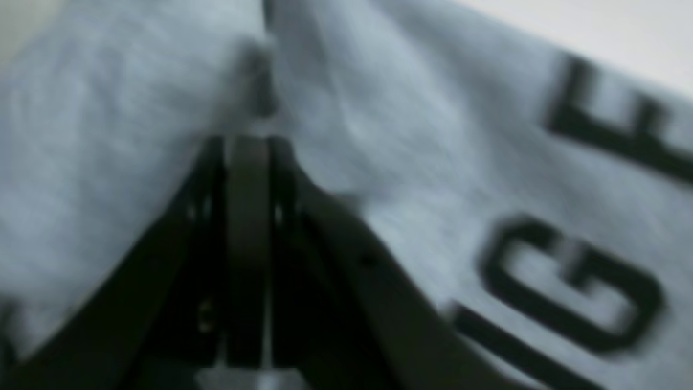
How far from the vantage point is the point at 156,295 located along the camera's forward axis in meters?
0.070

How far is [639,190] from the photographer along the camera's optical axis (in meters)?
0.169

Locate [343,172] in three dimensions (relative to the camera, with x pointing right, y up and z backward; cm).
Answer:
(-0.2, 0.7, -17.6)

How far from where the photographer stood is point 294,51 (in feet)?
0.586

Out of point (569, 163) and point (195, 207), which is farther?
point (569, 163)

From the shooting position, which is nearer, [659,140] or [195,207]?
[195,207]

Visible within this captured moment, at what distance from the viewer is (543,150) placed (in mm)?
173

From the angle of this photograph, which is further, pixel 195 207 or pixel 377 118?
pixel 377 118

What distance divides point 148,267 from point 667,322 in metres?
0.154

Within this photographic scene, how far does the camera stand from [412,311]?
7.3 centimetres

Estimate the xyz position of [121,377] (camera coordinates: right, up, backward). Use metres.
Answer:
(-0.026, -0.021, -0.056)

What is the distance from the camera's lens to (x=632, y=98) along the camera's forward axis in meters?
0.169

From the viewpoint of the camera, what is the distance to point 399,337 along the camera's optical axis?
6.7 cm

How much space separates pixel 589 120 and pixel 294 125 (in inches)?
3.48

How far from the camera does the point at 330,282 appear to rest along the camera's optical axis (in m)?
0.081

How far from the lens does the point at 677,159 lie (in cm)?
16.7

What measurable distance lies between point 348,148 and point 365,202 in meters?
0.019

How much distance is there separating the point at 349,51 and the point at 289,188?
0.304ft

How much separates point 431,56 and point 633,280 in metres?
0.090

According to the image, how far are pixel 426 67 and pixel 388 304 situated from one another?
0.119 meters

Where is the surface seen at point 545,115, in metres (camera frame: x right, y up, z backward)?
(0.058, 0.024, -0.173)
